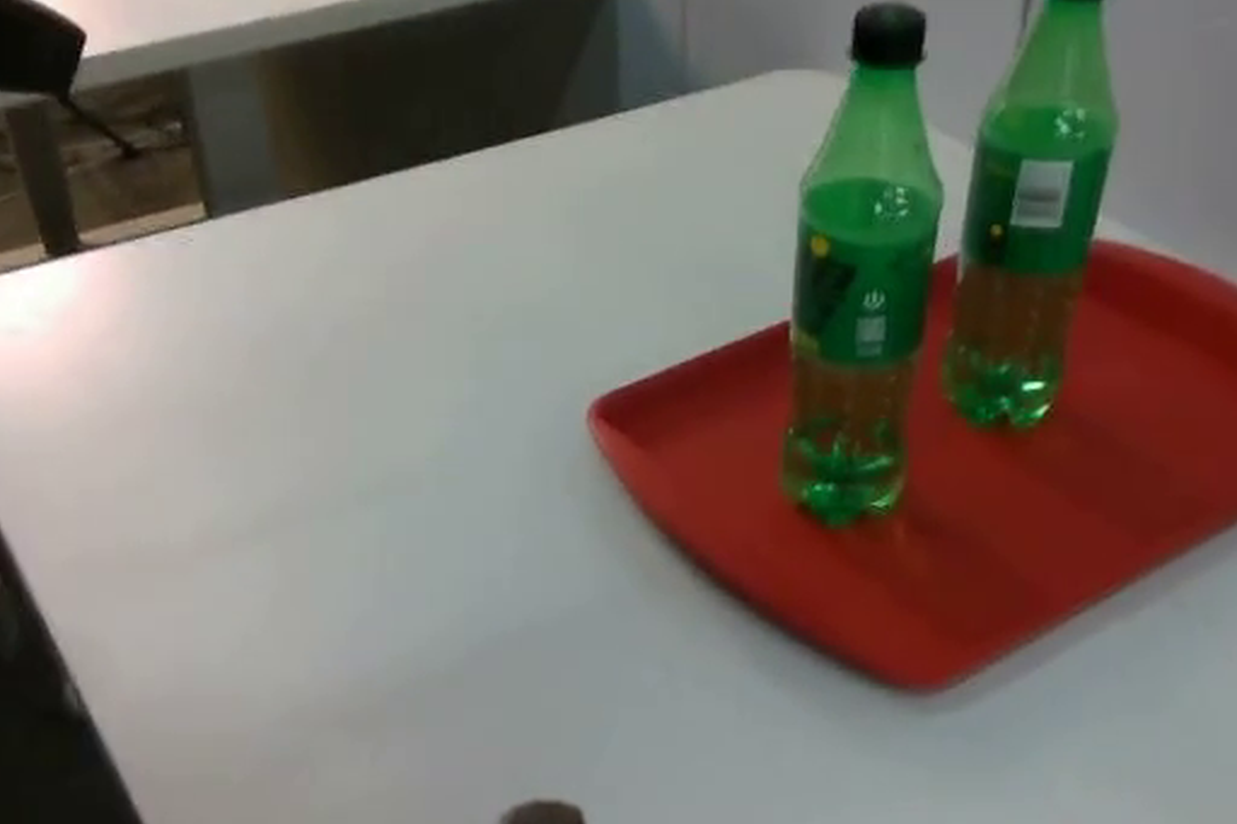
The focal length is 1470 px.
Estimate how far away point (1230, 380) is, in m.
0.817
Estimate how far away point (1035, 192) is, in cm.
68.9
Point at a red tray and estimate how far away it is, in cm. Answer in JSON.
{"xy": [1201, 407], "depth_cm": 79.6}
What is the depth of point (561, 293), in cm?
89.5
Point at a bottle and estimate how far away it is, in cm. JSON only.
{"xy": [868, 189], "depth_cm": 61.7}
